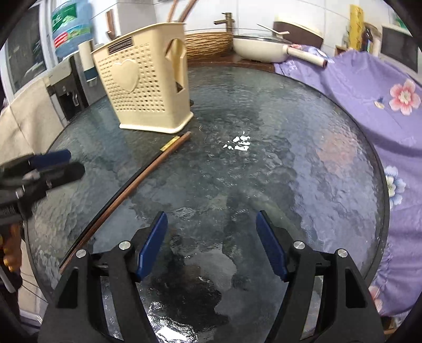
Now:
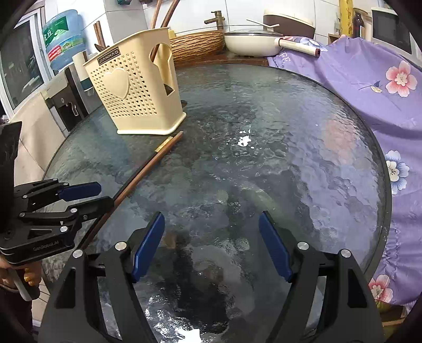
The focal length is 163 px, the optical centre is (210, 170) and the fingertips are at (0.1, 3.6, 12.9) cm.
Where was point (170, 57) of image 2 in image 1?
[184, 53]
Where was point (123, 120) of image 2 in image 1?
[127, 114]
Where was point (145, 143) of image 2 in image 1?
[149, 140]
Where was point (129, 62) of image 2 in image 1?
[142, 54]
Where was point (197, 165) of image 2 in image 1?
[204, 168]
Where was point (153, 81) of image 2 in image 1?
[165, 77]
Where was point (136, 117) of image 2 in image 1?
[142, 112]
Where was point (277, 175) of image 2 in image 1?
[282, 184]
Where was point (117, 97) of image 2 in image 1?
[124, 89]
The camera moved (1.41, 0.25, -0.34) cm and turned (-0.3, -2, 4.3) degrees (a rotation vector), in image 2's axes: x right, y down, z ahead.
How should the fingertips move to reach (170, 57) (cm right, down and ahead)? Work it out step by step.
In image 1: (184, 53)
Lens distortion: too large to triangulate
Estimated depth ≈ 18.5 cm
Right of the camera ≈ -5.7 cm
Down from the camera ≈ -16.1 cm
Offset = (right, down, depth) − fingertips = (-5.7, -16.1, 18.5) − (0.1, 3.6, 12.9) = (-5.8, -19.7, 5.6) cm
Between the fingers? no
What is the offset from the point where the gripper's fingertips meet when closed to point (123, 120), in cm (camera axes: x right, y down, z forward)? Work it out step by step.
In image 1: (127, 114)
Lens distortion: too large to triangulate
Estimated depth ≈ 24.6 cm
Right of the camera ≈ -15.4 cm
Down from the camera ≈ -8.7 cm
Offset = (right, down, depth) − fingertips = (-15.4, -8.7, 24.6) − (0.1, 3.6, 12.9) = (-15.5, -12.3, 11.7) cm
Between the fingers? no
